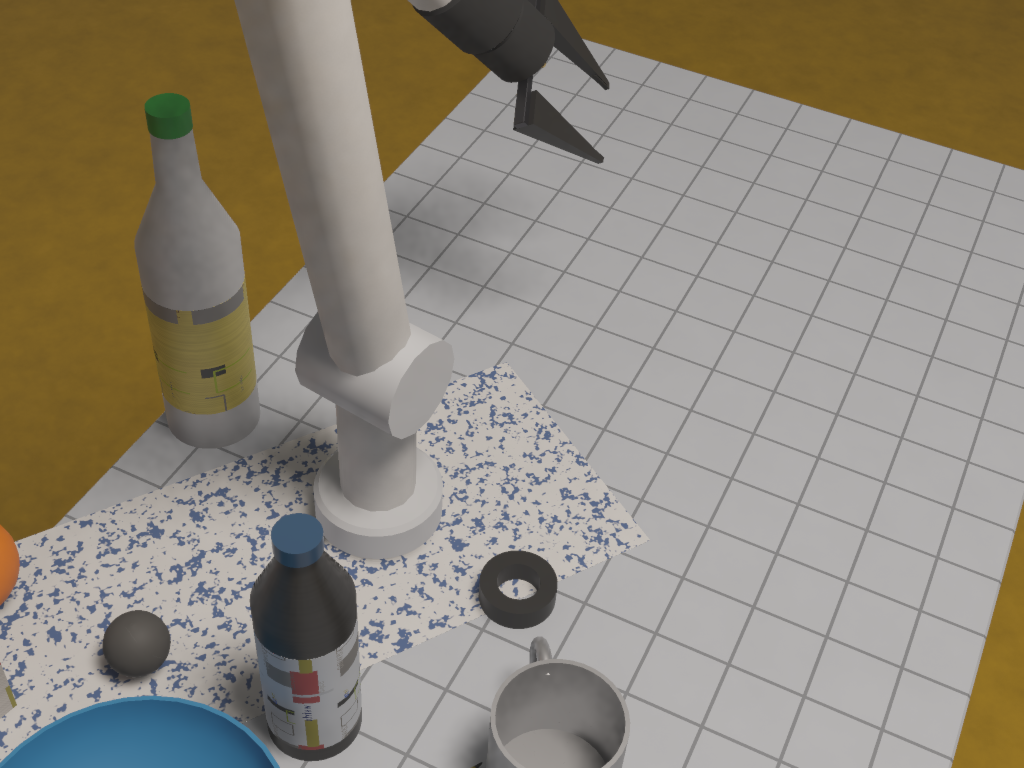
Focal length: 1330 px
[request] In terms of distance from the camera, by what margin does the spot at (x=666, y=89) exceed the mug located at (x=557, y=716) (inches)? Leave out the unit.
[reply] 23
[request] In terms of distance from the camera, by what margin does the spot at (x=220, y=37) exceed the bottle located at (x=194, y=291) (inches)? Leave out the unit.
[reply] 70
[request] In terms of distance from the camera, by what margin does the spot at (x=648, y=307) exceed the spot at (x=273, y=690) (inches)? Leave out the unit.
[reply] 15
[request] Compute the depth of the ball located at (x=136, y=643) in camera coordinates. Use inches. Leave out the unit.
[reply] 35
[request] Please give distance of the bottle located at (x=194, y=291) from the mug located at (x=557, y=716). Use inches. Leave out the unit.
[reply] 16
[request] Report the depth value at the spot at (x=404, y=553). Use inches. Leave out the unit.
[reply] 40
